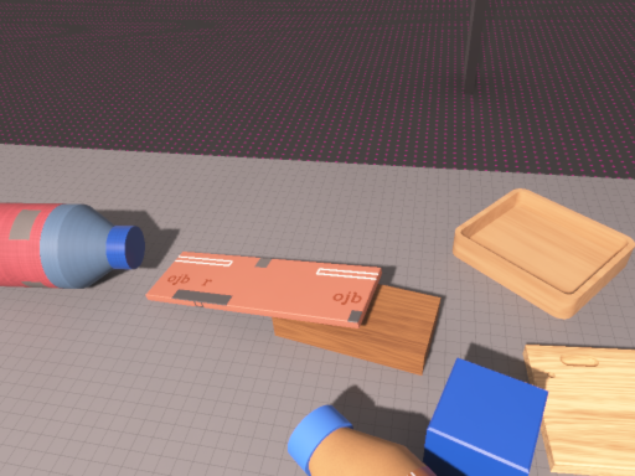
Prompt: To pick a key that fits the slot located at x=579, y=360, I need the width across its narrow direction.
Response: 0.3 in

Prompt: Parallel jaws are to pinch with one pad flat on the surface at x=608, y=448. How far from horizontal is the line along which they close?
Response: 90 degrees

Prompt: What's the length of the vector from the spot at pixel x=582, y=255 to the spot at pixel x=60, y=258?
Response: 13.8 in

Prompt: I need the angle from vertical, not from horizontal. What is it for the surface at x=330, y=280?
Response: 80 degrees

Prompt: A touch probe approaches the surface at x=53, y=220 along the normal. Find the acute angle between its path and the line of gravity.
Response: 13 degrees

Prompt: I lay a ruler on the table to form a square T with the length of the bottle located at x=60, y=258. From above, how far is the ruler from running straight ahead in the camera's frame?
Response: 6 degrees

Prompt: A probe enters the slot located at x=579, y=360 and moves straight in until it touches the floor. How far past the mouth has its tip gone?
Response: 0.2 in

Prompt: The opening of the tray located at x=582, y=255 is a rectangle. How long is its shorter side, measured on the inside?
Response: 2.9 in

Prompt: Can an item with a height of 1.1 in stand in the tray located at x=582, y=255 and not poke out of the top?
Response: nope

